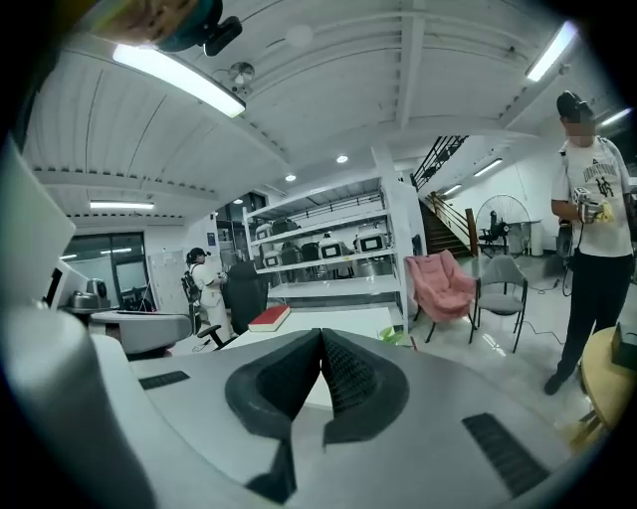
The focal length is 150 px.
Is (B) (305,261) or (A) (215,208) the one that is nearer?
(B) (305,261)

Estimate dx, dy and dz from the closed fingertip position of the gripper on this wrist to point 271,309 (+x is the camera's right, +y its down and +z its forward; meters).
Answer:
(-0.348, 0.327, 0.897)

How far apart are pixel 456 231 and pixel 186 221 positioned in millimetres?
8409

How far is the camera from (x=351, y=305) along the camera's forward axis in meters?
2.37

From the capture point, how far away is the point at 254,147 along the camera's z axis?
1.93 metres

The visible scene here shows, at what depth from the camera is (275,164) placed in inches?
97.00

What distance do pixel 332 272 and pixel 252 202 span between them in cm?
578.6

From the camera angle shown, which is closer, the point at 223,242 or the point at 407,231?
the point at 407,231

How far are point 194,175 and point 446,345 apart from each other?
173.24 inches

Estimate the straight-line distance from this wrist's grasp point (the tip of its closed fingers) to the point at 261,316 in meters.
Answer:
0.94

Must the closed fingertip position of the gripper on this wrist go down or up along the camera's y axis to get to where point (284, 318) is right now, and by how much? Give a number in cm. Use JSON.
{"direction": "down", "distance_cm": 34.8}

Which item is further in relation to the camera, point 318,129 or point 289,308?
point 318,129

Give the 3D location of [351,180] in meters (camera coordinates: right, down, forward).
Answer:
(0.348, -0.866, 1.587)

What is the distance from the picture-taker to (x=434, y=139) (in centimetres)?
360.0

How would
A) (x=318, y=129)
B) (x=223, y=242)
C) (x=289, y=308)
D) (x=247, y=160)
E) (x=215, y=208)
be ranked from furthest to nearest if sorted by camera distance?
(x=223, y=242), (x=215, y=208), (x=247, y=160), (x=318, y=129), (x=289, y=308)

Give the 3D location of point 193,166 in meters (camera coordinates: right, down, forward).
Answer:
(-2.106, -1.484, 1.810)

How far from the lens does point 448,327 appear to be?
1380 millimetres

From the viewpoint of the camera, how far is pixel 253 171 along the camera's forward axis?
2581 mm

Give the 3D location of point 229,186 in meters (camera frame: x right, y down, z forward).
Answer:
(-2.067, -1.575, 2.894)

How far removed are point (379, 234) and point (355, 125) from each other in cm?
179.1

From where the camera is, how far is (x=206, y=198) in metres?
2.73

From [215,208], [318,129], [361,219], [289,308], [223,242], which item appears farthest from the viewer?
[223,242]

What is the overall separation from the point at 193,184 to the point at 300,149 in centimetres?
222.0

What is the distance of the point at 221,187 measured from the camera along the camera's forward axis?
279.8 cm

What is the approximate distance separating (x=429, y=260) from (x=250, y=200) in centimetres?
771.8

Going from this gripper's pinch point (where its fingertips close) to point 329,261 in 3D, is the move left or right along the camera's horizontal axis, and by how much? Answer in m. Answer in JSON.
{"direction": "right", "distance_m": 0.108}

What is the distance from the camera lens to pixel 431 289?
1.28 meters
